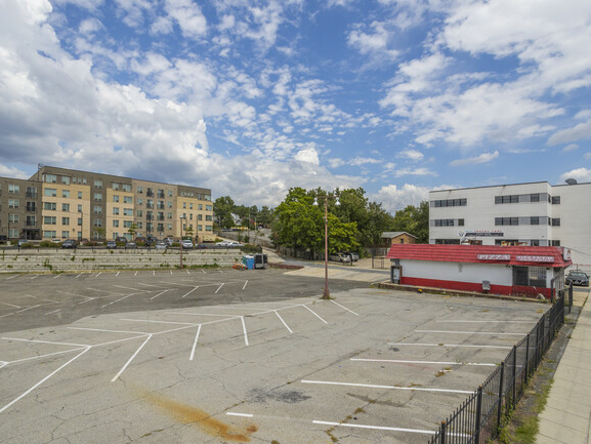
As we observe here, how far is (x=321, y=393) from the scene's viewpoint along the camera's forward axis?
359 inches

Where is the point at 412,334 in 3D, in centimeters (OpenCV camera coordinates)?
(538, 523, 1535)

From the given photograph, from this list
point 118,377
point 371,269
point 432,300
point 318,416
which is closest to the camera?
point 318,416

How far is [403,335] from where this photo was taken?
598 inches

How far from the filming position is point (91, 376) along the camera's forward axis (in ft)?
33.0

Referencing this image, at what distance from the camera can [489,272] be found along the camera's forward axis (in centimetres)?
2706

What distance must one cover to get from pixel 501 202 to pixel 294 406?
55.2 metres

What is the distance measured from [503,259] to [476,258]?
185 centimetres

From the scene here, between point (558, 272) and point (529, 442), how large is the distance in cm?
2469

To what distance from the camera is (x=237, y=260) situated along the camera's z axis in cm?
5352

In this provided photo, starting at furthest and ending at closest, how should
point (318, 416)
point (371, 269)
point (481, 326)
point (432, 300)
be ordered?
point (371, 269) > point (432, 300) > point (481, 326) > point (318, 416)

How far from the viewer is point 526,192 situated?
50224 mm

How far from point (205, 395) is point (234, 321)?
8683mm

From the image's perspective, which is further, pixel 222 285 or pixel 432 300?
pixel 222 285

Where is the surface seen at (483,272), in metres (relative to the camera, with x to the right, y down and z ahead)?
(15.33, 4.12, 27.31)

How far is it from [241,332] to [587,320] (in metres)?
18.4

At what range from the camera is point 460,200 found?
56362mm

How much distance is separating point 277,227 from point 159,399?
57700 mm

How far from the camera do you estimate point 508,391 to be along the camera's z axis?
8.13 metres

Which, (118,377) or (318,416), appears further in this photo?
(118,377)

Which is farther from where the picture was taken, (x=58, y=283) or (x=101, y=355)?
(x=58, y=283)

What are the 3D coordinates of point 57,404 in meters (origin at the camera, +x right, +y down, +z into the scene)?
(-6.19, 4.75, 8.25)

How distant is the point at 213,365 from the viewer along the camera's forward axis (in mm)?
11210
